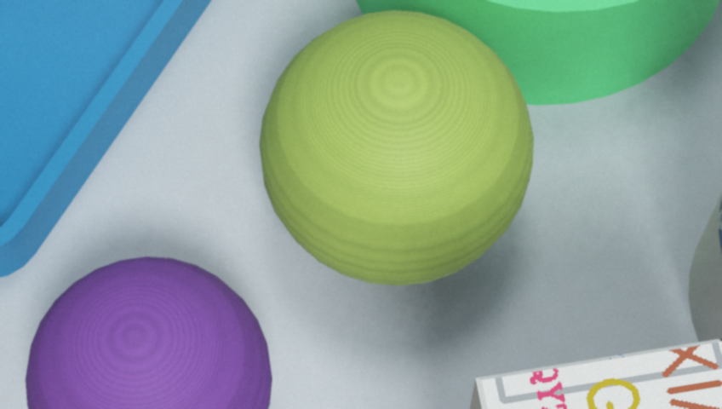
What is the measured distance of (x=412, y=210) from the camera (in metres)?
0.374

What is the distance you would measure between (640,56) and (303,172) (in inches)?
4.22

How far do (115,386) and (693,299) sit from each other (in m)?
0.151

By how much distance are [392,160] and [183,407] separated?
0.235 feet

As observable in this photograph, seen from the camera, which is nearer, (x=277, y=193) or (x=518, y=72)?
(x=277, y=193)

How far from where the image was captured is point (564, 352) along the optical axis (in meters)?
0.417

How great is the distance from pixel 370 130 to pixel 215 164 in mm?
80

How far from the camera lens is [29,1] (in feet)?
1.499

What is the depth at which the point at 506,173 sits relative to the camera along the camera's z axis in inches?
15.08

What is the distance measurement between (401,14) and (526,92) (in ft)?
0.198

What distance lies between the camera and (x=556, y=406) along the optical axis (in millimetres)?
266

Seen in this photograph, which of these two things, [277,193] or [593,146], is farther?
[593,146]

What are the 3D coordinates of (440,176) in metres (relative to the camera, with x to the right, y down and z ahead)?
(0.018, -0.006, 0.373)

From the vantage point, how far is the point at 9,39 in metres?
0.452

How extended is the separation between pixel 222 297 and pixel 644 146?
13.2cm

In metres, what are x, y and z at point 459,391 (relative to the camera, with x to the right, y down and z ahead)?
(0.025, 0.047, 0.413)

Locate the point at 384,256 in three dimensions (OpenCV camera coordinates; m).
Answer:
(0.005, 0.012, 0.383)

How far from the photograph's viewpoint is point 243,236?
1.412ft

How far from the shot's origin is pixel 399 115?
14.60 inches

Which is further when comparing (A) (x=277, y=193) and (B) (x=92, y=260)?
(B) (x=92, y=260)

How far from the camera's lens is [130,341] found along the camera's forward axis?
358 millimetres
